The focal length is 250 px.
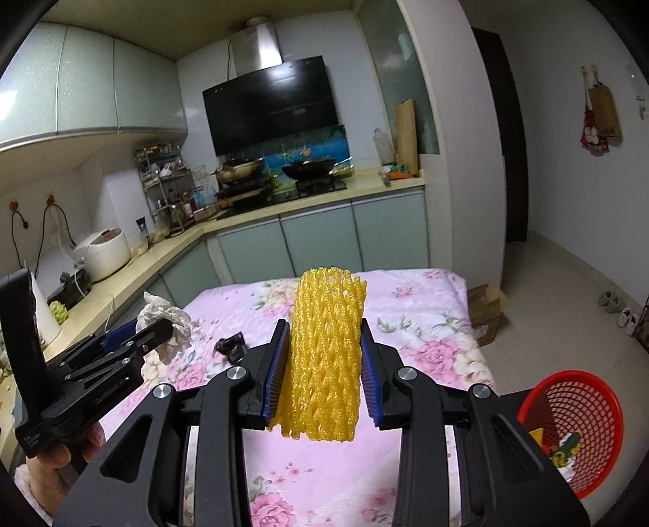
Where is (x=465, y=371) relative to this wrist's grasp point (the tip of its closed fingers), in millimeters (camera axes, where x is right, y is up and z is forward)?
(189, -104, 144)

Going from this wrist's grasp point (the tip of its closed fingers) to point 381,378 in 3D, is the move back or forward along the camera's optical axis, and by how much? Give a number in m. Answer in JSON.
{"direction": "back", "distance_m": 0.057}

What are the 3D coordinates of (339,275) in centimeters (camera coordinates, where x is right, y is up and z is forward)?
(0.9, -0.5, 12.7)

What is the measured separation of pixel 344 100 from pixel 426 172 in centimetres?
83.3

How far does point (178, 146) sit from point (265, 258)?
1127mm

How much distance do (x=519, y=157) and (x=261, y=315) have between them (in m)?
2.360

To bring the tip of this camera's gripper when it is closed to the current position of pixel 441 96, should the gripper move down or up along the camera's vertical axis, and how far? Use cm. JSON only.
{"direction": "up", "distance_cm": 69.2}

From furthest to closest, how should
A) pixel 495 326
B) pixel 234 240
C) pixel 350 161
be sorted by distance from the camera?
pixel 350 161
pixel 234 240
pixel 495 326

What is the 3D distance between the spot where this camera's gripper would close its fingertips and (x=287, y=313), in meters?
0.377

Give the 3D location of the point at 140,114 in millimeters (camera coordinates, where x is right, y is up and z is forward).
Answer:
(-1041, 870, 934)

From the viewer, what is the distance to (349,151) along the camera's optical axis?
1.566 meters

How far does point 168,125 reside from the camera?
122.8cm

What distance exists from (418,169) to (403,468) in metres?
1.288

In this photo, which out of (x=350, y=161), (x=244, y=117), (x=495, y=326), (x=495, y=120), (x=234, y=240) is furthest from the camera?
(x=350, y=161)

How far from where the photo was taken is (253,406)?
63 mm

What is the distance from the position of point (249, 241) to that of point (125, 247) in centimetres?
66.3

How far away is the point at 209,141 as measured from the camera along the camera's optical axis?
4.894 ft

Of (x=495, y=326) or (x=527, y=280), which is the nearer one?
(x=495, y=326)

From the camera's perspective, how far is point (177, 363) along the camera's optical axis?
41.0cm

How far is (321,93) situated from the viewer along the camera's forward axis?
1.299 m

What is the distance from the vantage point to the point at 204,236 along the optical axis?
4.067ft

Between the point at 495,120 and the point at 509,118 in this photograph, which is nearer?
the point at 495,120

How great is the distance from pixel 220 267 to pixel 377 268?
87.4cm

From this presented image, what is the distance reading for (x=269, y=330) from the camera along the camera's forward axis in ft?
1.514

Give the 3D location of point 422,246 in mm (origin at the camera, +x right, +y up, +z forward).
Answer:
(539, 108, 1270)

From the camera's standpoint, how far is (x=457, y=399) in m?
0.064

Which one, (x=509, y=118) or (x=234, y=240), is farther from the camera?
(x=509, y=118)
